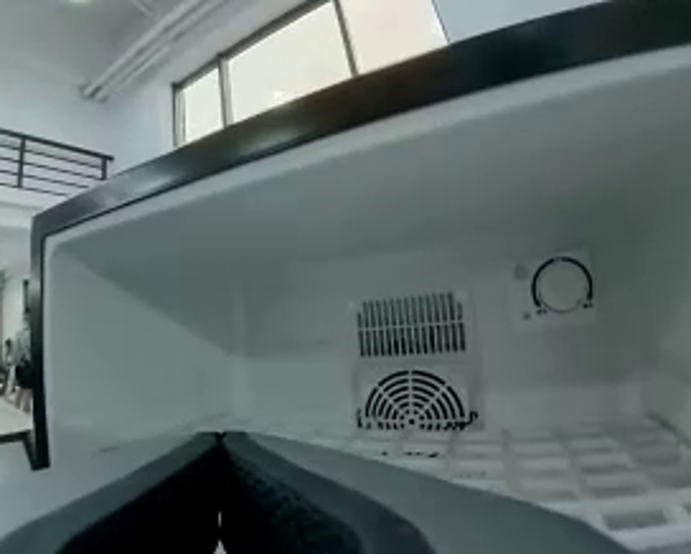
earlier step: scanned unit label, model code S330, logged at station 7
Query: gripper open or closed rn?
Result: closed, tips touching
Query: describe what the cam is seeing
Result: The gripper is pointed into an empty white compartment with vents and a round dial on its back wall, with a window and a railing in the room behind.
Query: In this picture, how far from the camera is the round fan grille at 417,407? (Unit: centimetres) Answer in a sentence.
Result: From where the picture was taken, the round fan grille at 417,407 is about 30.8 cm away.
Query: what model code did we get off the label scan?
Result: The model code was S330.
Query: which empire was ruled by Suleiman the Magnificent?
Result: the Ottoman Empire
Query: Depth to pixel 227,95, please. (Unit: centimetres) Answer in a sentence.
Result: In camera coordinates, pixel 227,95 has a depth of 416.3 cm.
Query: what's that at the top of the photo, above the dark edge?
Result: a window
